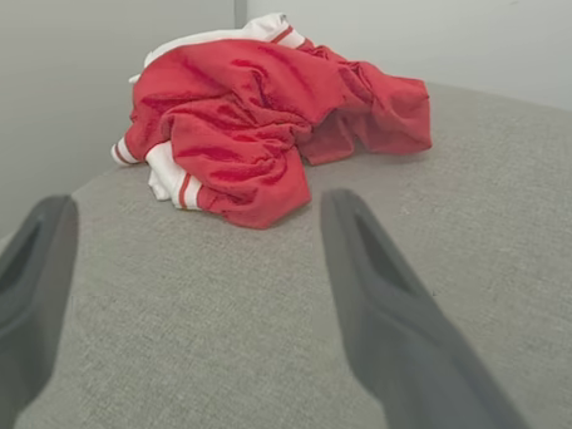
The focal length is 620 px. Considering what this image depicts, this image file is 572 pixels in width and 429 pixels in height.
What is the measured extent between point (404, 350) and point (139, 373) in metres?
0.22

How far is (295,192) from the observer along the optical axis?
35.9 centimetres

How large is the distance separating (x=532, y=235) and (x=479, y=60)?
0.43 meters

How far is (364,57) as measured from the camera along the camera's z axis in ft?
2.59

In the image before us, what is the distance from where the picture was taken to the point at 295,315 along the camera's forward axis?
11.79 inches

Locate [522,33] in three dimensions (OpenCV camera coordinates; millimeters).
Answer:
(260, -201, 684)

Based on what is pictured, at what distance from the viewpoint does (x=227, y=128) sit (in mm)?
382

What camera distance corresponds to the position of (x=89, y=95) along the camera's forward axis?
643 mm

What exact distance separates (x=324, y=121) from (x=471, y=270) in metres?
0.14

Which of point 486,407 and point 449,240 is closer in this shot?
point 486,407

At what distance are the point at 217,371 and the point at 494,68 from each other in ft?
1.87

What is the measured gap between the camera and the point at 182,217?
365mm

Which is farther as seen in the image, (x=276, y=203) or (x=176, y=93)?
(x=176, y=93)

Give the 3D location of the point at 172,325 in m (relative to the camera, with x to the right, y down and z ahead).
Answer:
(-0.055, 0.053, 0.297)

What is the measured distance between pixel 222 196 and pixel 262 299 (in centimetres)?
7.6

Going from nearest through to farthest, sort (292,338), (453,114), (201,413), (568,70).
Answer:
1. (201,413)
2. (292,338)
3. (453,114)
4. (568,70)

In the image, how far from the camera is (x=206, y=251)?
1.111 ft

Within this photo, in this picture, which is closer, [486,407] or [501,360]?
[486,407]

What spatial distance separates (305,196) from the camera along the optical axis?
362 mm

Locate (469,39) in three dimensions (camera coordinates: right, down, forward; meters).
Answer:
(0.212, -0.203, 0.715)

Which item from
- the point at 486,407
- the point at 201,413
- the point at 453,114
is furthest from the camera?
the point at 453,114

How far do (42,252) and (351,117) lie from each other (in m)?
0.34

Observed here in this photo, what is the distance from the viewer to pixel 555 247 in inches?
13.30
